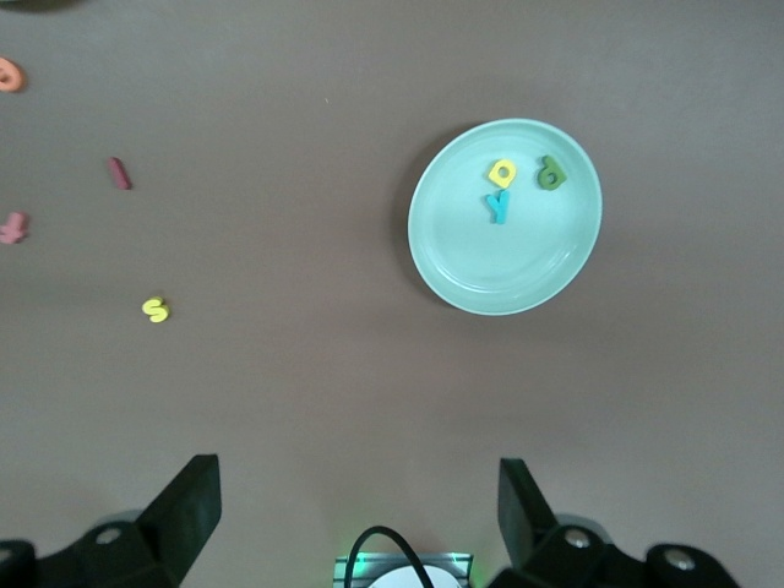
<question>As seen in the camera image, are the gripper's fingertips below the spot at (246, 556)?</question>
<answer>no</answer>
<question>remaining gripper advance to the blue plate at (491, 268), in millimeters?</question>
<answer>355 mm</answer>
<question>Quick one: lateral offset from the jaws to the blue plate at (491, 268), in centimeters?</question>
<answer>right by 11.8 cm</answer>
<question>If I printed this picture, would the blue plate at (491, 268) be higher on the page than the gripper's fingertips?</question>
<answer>yes</answer>
